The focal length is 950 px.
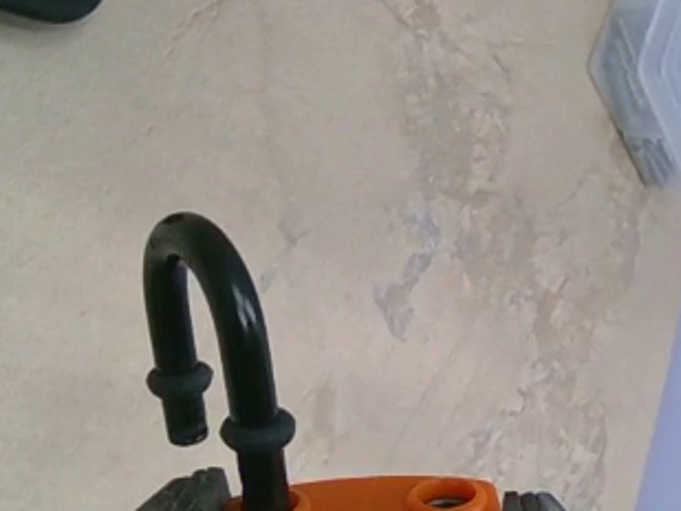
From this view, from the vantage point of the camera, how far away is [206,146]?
12.73 inches

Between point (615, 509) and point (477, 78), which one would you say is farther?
point (615, 509)

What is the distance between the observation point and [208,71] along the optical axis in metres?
0.320

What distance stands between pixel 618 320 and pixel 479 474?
174 millimetres

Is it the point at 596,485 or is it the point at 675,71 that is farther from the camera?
the point at 596,485

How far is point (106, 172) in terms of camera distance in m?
0.294

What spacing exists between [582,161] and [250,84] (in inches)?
10.39

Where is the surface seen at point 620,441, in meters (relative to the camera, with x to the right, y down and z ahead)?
(0.193, 0.128, 0.631)

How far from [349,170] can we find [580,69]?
0.203 metres

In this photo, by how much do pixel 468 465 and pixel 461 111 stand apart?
0.582 ft

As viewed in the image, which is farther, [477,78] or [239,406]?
[477,78]

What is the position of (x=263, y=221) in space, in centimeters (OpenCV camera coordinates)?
(-2.7, -1.2, 34.7)

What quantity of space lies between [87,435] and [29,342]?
0.121 ft

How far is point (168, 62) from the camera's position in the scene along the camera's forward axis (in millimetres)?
308

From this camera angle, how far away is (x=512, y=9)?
461mm

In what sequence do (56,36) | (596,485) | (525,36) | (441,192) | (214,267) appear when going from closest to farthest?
(214,267)
(56,36)
(441,192)
(525,36)
(596,485)

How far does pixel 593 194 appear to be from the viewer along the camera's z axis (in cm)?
55.4

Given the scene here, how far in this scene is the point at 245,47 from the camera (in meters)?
0.332

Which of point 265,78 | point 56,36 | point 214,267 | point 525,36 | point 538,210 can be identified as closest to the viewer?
point 214,267

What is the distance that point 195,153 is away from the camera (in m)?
0.320

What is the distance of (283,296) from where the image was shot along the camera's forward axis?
0.358 metres

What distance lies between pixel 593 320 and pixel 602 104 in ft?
0.425

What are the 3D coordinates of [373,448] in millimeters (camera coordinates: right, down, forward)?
(15, 85, 412)
